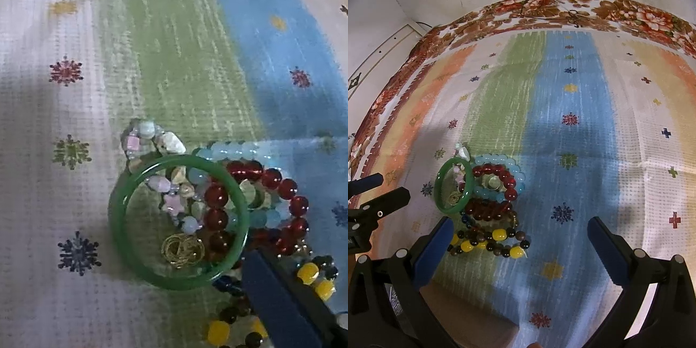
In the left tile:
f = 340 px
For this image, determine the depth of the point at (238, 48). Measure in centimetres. 26.2 cm
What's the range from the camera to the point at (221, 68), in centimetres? 24.8 cm
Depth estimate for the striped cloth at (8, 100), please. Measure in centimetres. 18.7 cm
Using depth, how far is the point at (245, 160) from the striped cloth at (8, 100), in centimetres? 15.5 cm
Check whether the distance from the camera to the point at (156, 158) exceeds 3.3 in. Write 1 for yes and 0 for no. 1
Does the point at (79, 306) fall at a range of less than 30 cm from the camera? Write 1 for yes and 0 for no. 1
